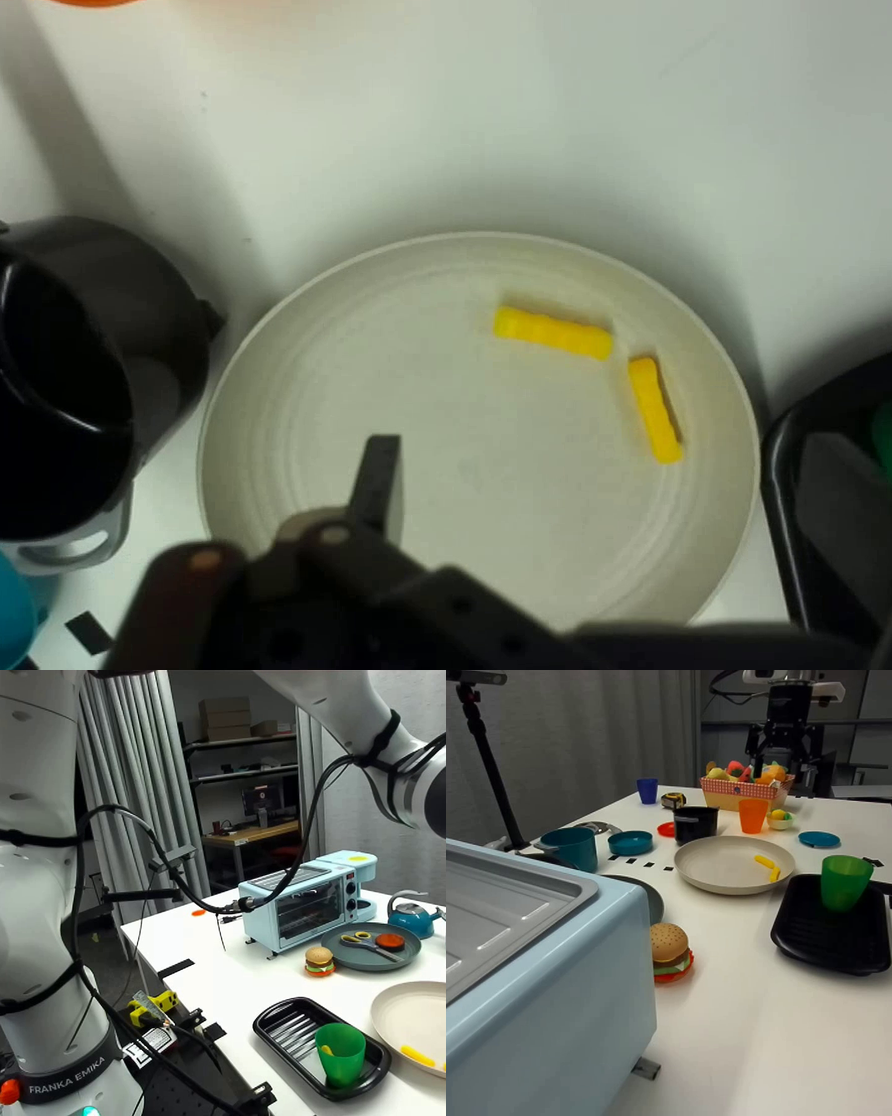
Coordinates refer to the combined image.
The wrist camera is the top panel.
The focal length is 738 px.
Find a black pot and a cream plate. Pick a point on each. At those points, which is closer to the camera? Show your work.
Black pot: pixel (101, 265), depth: about 27.1 cm
Cream plate: pixel (432, 422), depth: about 34.8 cm
Compare the depths: 27.1 < 34.8
Closer: black pot
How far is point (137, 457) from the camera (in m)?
0.267
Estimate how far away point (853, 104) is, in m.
0.297
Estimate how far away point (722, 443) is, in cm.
33.5
